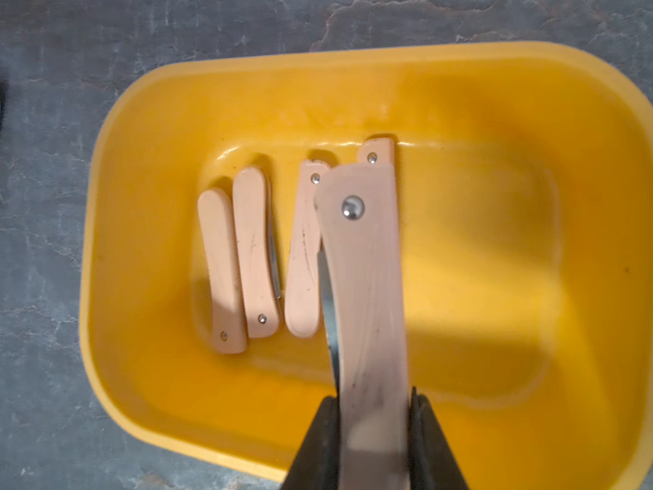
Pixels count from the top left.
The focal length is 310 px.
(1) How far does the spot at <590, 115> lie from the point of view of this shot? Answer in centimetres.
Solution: 11.0 centimetres
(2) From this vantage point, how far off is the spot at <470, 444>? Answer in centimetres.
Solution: 14.9 centimetres
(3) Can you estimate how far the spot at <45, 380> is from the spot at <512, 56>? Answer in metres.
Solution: 0.374 metres
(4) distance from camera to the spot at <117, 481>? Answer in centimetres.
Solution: 25.3 centimetres
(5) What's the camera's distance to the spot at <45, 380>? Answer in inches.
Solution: 11.0 inches
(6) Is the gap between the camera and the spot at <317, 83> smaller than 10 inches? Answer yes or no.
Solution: yes
